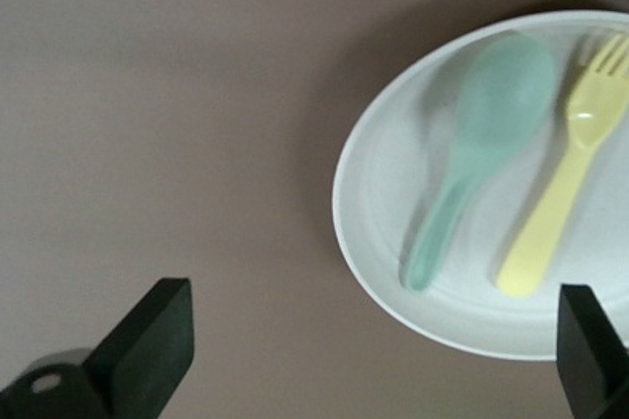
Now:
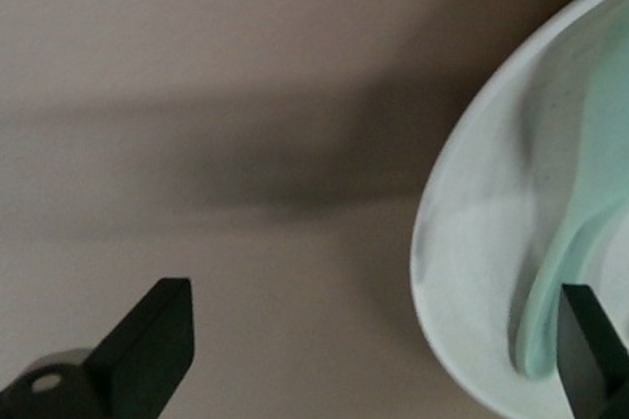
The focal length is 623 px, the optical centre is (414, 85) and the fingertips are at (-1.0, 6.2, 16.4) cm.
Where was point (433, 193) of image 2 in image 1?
[352, 146]
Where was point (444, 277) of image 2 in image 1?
[357, 207]
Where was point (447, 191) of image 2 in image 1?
[362, 145]
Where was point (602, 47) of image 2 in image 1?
[475, 69]
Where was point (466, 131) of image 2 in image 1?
[379, 108]
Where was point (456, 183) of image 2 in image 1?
[370, 141]
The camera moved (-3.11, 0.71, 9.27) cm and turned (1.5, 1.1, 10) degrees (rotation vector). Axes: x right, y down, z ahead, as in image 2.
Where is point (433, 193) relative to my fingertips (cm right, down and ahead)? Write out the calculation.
Match in image 1: (352, 146)
Lens distortion: small
With the camera's turn undone = (352, 146) rotated by (-1.5, -1.1, -10) degrees = (353, 174)
Disparity in x = 353 − 433 = -80 px
Pixels from centre = 353 − 414 = -61 px
Depth = (focal length × move right − pixels from centre × move ahead) / disparity = (623 × (-3.11) − (-61) × 9.27) / (-80) = (-1937.53 − (-565.47)) / (-80) = -1372.06 / (-80) = 17.2 cm
Right of the camera = (x − centre x) × depth / focal length = (433 − 414) × 17.2 / 623 = 0.5 cm
Down from the camera = (y − centre y) × depth / focal length = (193 − 85) × 17.2 / 623 = 3.0 cm
From the fingertips = (right, down, depth) − fingertips = (0.5, 3.0, 17.2) − (-1.0, 6.2, 16.4) = (1.5, -3.2, 0.8) cm
Between the fingers? no
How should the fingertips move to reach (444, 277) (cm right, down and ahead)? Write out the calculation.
Match in image 1: (357, 207)
Lens distortion: small
With the camera's turn undone = (357, 207) rotated by (-1.5, -1.1, -10) degrees = (368, 233)
Disparity in x = 368 − 444 = -76 px
Pixels from centre = 368 − 414 = -46 px
Depth = (focal length × move right − pixels from centre × move ahead) / disparity = (623 × (-3.11) − (-46) × 9.27) / (-76) = (-1937.53 − (-426.42)) / (-76) = -1511.11 / (-76) = 19.9 cm
Right of the camera = (x − centre x) × depth / focal length = (444 − 414) × 19.9 / 623 = 1.0 cm
Down from the camera = (y − centre y) × depth / focal length = (277 − 85) × 19.9 / 623 = 6.1 cm
From the fingertips = (right, down, depth) − fingertips = (1.0, 6.1, 19.9) − (-1.0, 6.2, 16.4) = (2.0, -0.1, 3.5) cm
Between the fingers? no
